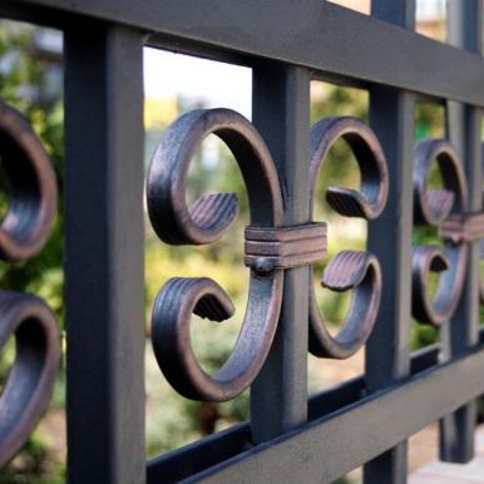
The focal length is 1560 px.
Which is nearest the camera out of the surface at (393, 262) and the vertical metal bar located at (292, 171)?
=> The vertical metal bar located at (292, 171)
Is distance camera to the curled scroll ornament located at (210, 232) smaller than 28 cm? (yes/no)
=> No
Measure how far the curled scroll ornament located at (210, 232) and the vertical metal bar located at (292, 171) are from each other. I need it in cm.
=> 8.0 cm
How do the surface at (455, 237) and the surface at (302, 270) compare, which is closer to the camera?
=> The surface at (302, 270)
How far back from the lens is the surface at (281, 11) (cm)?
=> 72.5 cm
